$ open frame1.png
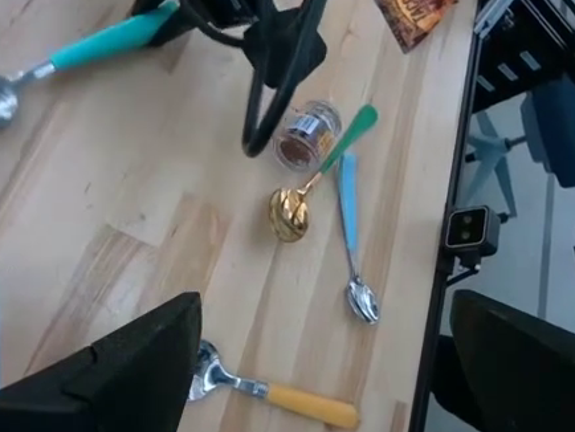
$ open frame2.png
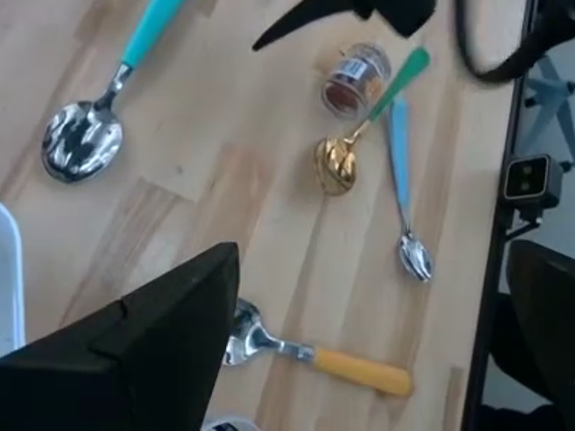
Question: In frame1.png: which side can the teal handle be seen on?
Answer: Left.

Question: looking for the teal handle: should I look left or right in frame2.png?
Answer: Right.

